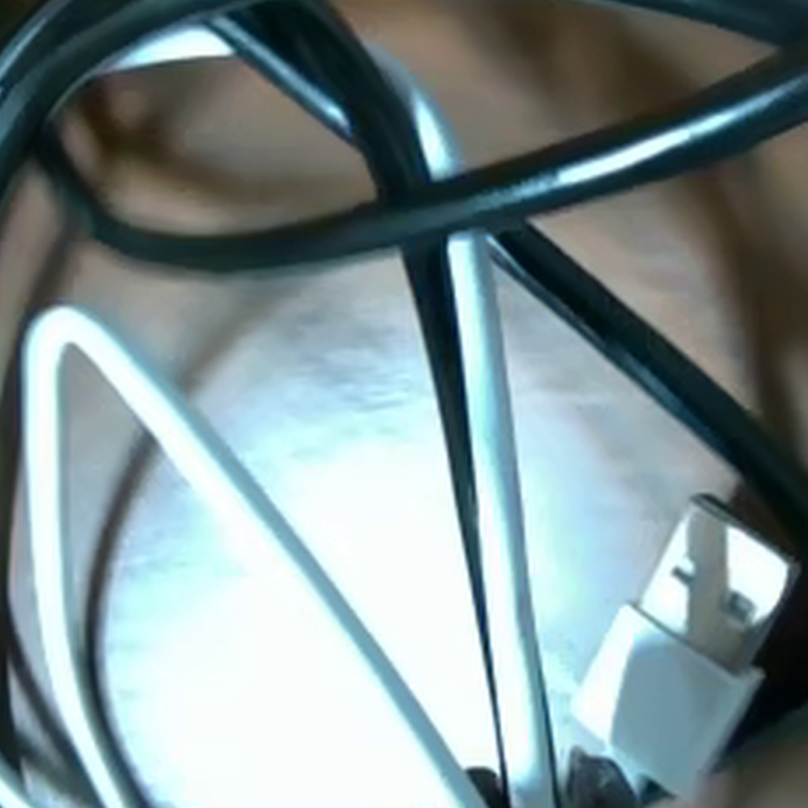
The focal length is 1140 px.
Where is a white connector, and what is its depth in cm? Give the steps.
Location: (673, 676)
Edge pixels: (621, 609), (754, 686)
Size in the image = √((754 - 621)² + (686 - 609)²) = 154 px
Real size ≈ 1.5 cm
Distance from the camera = focal length · real size / size in the image = 1140 · 1.5 / 154 = 11.1 cm
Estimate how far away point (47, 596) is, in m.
0.14
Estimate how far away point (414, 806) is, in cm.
13.2
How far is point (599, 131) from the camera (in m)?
0.10
